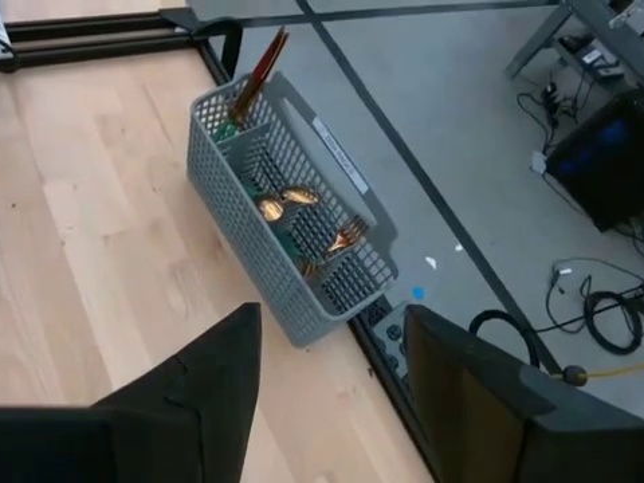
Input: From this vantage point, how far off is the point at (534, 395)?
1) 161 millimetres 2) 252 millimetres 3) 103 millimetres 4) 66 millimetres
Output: 4
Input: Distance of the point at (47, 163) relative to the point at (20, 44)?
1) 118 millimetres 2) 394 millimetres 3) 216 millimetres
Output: 3
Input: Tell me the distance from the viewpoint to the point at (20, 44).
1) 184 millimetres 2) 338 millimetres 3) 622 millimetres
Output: 3
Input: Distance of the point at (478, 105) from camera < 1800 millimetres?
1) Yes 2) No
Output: 2
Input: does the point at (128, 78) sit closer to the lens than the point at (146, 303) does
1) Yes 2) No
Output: 2
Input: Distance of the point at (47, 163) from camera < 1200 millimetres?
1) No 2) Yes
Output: 2
